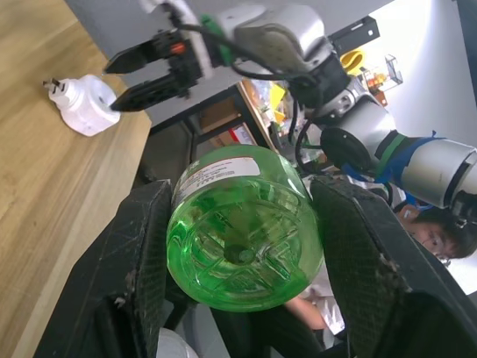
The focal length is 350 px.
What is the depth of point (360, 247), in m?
0.07
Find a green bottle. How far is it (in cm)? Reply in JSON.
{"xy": [245, 251], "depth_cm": 9.5}
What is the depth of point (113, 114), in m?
0.40
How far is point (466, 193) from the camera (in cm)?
29.9
